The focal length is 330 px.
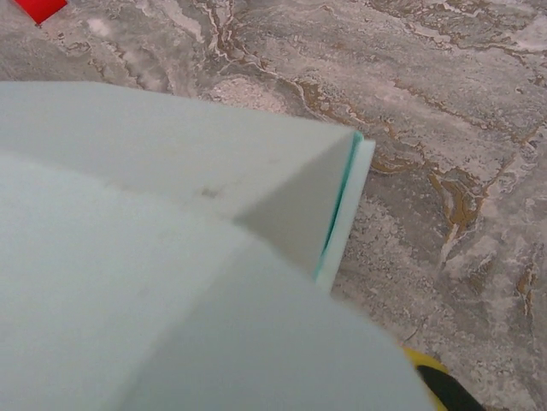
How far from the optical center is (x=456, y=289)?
5.44 inches

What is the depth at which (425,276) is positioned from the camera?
14.3 centimetres

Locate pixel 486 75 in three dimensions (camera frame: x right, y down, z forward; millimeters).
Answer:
(117, -71, 182)

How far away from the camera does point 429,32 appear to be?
20.3 centimetres

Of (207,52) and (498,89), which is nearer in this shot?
(498,89)

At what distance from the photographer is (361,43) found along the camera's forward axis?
209 millimetres

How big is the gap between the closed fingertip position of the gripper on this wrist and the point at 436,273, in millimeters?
84

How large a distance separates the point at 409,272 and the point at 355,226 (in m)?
0.031

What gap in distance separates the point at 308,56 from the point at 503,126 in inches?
4.67

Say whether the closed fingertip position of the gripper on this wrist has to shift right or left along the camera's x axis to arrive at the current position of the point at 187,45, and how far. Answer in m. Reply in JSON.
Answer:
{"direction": "left", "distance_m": 0.064}

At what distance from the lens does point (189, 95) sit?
21.6cm

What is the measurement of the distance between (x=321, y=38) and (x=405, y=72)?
6.1 centimetres

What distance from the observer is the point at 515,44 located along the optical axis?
0.615 feet

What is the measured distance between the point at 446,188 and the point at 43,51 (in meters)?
0.314

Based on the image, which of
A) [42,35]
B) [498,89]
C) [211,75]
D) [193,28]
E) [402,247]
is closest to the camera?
[402,247]

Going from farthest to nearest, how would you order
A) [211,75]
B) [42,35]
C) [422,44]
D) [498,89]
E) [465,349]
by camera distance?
[42,35]
[211,75]
[422,44]
[498,89]
[465,349]

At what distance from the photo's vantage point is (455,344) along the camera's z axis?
0.130 metres

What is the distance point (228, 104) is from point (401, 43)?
0.369ft

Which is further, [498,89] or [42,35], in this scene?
[42,35]

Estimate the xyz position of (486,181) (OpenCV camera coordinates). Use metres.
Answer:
(0.100, -0.011, 0.156)

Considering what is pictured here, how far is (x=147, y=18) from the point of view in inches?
10.33

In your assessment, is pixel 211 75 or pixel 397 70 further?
pixel 211 75

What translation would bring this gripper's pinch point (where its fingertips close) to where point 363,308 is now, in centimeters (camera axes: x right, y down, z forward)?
(3.7, 0.8, 4.8)

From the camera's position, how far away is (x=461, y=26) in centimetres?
20.0

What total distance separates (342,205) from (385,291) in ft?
0.141

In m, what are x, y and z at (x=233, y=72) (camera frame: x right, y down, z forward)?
(-0.027, -0.088, 0.218)

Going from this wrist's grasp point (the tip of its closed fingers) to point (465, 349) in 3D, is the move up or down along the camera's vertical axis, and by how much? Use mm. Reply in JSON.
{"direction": "down", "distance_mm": 20}
